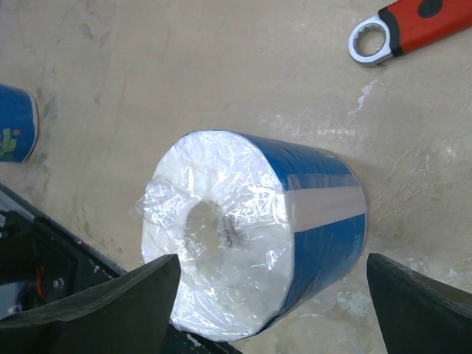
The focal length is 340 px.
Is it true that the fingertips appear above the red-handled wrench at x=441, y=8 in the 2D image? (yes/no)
No

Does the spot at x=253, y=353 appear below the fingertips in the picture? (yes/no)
Yes

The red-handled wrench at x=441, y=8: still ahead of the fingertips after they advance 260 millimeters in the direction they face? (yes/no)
No

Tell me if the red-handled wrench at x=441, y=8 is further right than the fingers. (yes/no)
Yes

